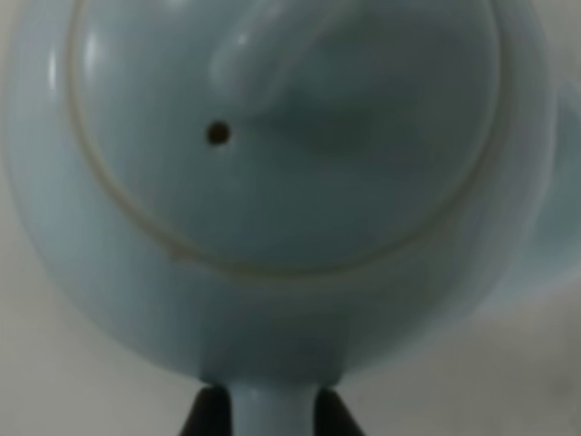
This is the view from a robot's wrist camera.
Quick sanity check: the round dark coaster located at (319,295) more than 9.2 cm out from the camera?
This photo doesn't show any round dark coaster.

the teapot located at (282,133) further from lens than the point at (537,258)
Nope.

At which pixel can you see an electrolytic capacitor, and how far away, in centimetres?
I can't spot any electrolytic capacitor.

